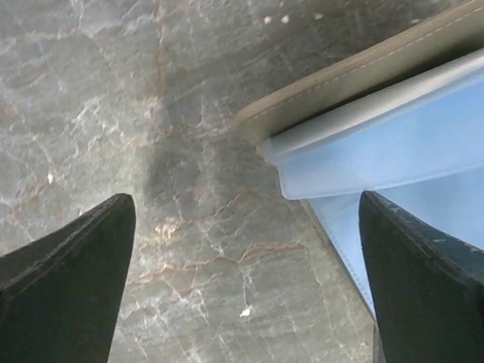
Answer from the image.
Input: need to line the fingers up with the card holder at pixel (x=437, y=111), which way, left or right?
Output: Going by the photo, right.
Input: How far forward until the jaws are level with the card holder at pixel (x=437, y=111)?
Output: Roughly 0.025 meters ahead of the tips.
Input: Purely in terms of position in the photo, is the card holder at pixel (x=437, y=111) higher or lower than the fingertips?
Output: The card holder at pixel (x=437, y=111) is higher in the photo.
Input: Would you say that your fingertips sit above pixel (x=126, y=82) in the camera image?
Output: No.
